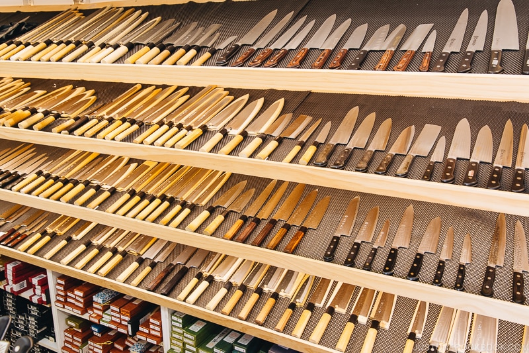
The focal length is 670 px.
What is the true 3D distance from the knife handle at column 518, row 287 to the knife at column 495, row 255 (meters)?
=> 0.185 m
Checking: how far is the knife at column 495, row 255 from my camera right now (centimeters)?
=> 257.1 cm
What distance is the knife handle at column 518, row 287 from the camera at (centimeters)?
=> 241.5 cm
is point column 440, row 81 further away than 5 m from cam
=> no
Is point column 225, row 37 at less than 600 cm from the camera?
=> yes
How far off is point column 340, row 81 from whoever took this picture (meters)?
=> 2.385 m
